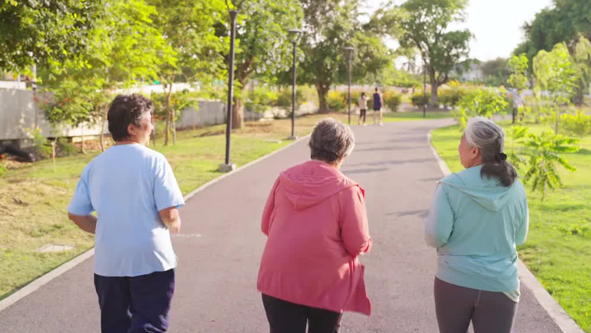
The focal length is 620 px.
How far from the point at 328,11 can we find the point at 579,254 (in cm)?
3559

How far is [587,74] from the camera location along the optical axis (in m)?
34.6

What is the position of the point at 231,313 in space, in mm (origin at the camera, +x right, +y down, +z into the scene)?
(-526, 1212, 5138)

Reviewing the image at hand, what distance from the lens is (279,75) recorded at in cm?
4089

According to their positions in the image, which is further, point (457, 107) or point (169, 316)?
point (457, 107)

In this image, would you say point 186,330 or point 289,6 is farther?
point 289,6

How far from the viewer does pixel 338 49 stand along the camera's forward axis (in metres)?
40.2

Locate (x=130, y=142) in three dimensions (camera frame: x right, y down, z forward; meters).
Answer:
(-0.89, -0.13, 3.34)

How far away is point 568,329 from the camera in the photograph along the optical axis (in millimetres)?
4743

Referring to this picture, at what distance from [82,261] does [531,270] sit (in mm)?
4818

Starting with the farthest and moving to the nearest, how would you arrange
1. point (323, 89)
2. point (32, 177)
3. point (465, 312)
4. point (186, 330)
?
point (323, 89)
point (32, 177)
point (186, 330)
point (465, 312)

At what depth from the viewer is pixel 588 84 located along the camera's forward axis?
37.2 m

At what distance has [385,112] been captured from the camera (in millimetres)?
50886

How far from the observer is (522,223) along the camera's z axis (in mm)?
3226

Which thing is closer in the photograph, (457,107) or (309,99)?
(457,107)

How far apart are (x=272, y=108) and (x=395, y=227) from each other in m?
33.6

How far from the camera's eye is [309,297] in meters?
3.11

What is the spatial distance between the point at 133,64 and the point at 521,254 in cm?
1378

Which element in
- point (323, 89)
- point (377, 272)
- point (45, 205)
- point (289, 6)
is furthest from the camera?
point (323, 89)

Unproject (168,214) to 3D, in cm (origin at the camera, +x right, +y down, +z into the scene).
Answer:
(-67, 26, 330)

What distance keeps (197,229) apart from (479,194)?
5.95 m

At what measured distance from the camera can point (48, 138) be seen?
2174 cm

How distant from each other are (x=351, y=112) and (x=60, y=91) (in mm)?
28913
